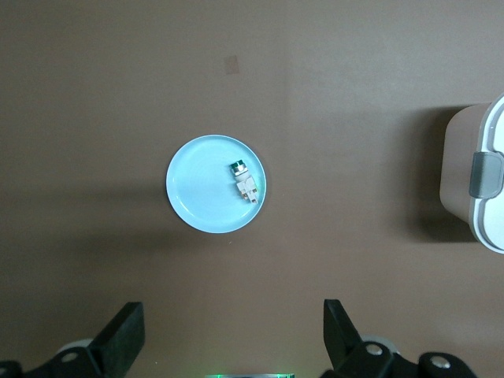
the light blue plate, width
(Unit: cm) approximately 18.5 centimeters
